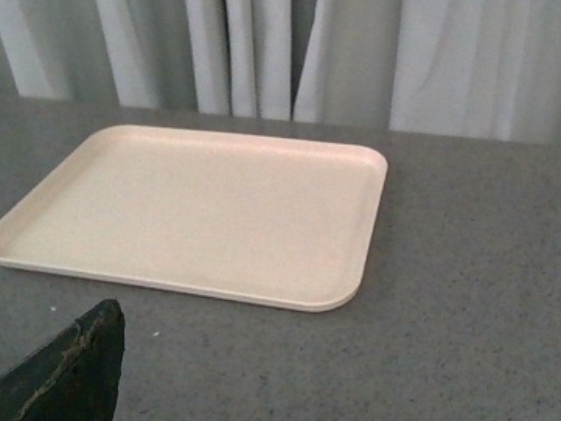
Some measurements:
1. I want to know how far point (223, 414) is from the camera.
383 mm
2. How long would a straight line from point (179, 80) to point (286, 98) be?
137 mm
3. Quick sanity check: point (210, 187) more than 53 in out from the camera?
no
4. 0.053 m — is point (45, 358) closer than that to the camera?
no
